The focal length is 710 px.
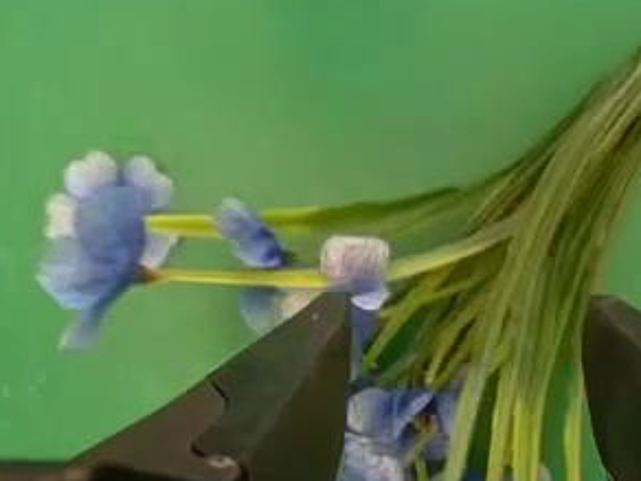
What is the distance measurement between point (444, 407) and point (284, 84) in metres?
0.108

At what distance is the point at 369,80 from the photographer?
21.9cm

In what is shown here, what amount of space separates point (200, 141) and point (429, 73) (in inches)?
2.91

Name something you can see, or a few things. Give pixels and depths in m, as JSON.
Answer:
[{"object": "stems", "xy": [523, 348], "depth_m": 0.191}]

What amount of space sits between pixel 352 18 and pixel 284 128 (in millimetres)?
42

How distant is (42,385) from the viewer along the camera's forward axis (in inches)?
8.60

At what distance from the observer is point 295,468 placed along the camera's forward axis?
0.262 ft

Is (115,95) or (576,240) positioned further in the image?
(115,95)

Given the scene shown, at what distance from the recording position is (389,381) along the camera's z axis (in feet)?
0.651

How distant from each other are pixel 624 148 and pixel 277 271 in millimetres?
107

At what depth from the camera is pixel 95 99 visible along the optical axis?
232 mm

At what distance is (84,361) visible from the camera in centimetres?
21.7

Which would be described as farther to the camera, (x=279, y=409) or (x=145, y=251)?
(x=145, y=251)

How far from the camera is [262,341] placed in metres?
0.087

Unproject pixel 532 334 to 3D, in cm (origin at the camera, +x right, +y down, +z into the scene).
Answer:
(5.8, 2.6, 19.2)

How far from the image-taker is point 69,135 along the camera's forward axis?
23.1 centimetres

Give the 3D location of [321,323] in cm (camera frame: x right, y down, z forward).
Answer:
(0.0, 1.1, 9.3)

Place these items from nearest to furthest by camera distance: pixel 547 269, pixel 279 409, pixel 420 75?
pixel 279 409
pixel 547 269
pixel 420 75
